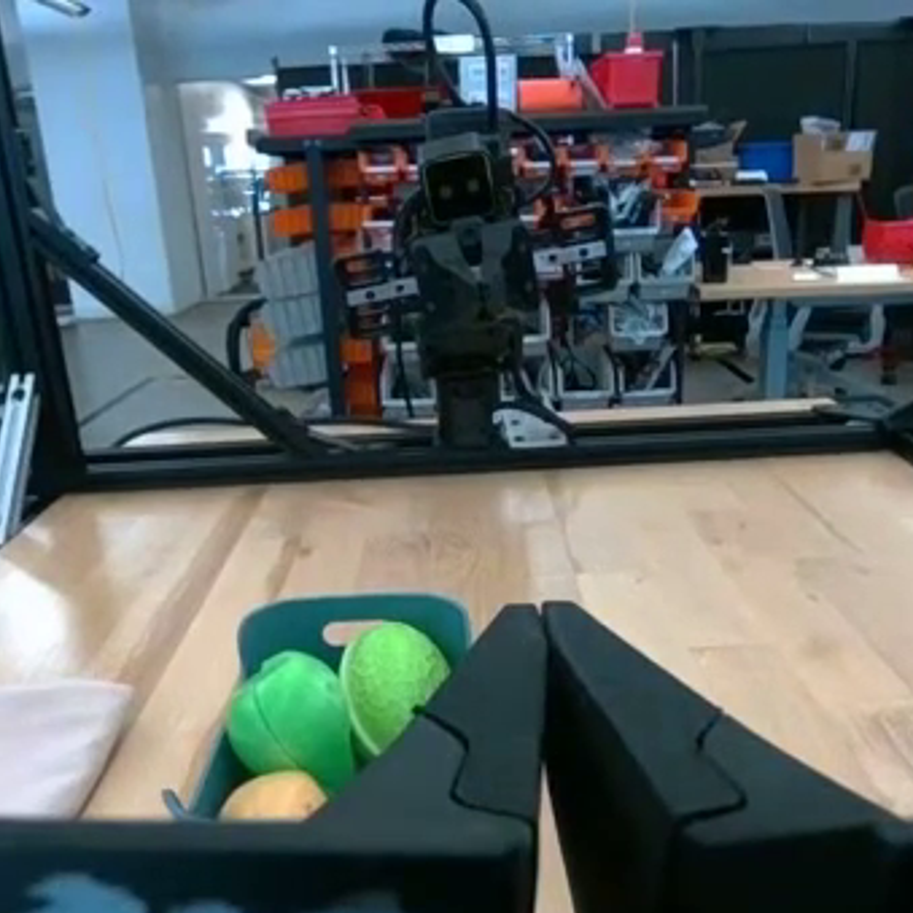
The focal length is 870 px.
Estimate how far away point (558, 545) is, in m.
0.59
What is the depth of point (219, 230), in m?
4.92
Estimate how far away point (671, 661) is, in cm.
44.2
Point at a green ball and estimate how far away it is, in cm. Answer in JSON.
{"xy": [289, 723], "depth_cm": 32.9}
